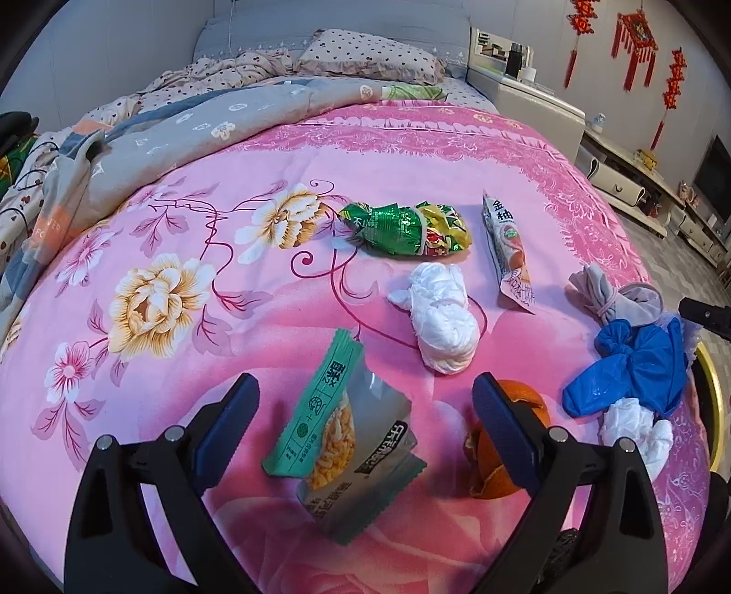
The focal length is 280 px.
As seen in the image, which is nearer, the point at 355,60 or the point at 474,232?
the point at 474,232

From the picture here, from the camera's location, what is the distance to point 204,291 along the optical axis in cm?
19.3

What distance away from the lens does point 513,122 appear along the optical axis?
1.728 feet

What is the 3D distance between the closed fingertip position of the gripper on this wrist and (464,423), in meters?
0.07

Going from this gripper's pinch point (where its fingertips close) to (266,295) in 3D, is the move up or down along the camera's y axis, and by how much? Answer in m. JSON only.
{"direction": "up", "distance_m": 0.036}

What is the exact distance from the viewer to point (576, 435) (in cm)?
12.2

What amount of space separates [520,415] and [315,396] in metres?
0.09

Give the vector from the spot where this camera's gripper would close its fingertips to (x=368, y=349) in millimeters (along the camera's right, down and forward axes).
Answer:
(1, -3, 37)

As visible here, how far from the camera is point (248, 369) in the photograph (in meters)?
0.15

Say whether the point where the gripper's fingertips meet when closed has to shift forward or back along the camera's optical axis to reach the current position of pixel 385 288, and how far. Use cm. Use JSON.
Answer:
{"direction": "forward", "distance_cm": 7.2}

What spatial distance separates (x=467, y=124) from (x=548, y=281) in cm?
41.3

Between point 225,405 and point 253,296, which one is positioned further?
point 253,296

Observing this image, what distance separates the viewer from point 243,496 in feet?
0.33

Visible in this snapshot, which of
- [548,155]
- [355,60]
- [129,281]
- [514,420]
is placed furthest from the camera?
[355,60]

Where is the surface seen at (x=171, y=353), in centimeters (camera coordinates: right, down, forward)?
(-13.1, 3.8, 15.2)

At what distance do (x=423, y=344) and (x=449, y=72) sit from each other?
74.83 inches

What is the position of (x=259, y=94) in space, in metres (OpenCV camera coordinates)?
(-0.252, -0.474, 0.497)

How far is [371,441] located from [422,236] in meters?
0.16

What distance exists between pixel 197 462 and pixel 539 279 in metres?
0.26

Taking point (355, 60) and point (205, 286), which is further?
point (355, 60)

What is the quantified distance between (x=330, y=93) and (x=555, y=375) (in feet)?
2.09

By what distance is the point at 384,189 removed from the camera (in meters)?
0.29

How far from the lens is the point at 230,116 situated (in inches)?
16.36

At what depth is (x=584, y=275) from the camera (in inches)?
6.91

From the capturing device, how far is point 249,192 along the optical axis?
282 mm

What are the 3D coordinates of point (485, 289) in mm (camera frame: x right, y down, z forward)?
(93, -6, 208)

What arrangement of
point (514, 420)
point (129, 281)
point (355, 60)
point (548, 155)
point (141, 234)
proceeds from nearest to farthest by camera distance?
point (514, 420) < point (129, 281) < point (141, 234) < point (548, 155) < point (355, 60)
